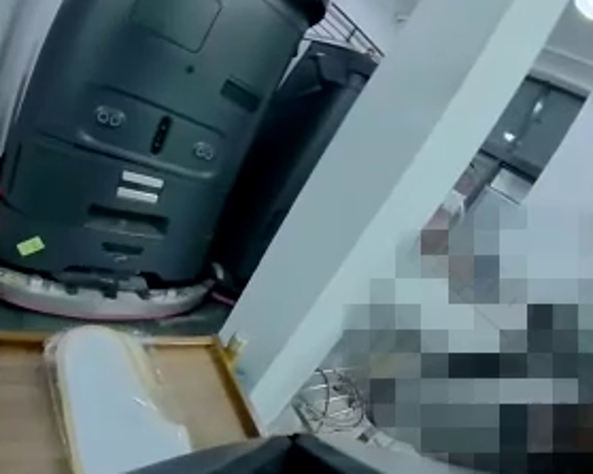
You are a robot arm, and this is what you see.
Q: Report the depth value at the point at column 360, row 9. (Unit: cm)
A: 532.0
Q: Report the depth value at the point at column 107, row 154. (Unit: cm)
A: 62.7
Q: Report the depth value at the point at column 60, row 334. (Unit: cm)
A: 29.4
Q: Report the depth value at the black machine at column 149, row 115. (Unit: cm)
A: 64.2
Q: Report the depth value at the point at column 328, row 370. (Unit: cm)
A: 125.8
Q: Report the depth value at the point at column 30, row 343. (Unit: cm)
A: 26.9
